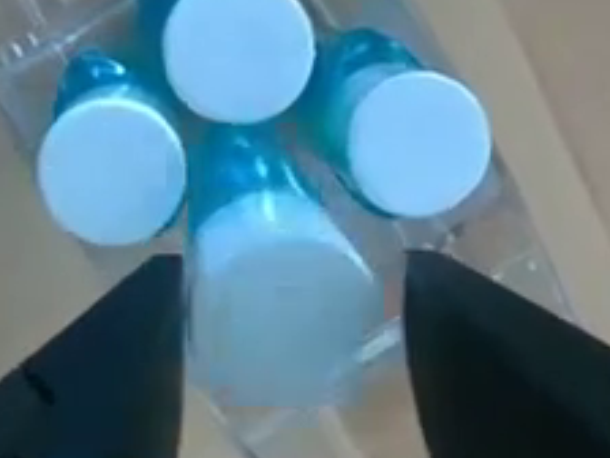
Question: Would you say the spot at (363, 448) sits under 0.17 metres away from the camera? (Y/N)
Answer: N

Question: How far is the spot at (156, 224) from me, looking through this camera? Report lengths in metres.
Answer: ~0.134 metres

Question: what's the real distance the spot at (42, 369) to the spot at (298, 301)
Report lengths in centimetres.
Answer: ~4.5 centimetres

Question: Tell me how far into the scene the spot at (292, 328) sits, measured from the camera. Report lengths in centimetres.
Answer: ~11.4 centimetres

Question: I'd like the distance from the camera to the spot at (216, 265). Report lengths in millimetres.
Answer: ~113 millimetres

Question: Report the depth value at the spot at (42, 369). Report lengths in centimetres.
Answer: ~7.4 centimetres

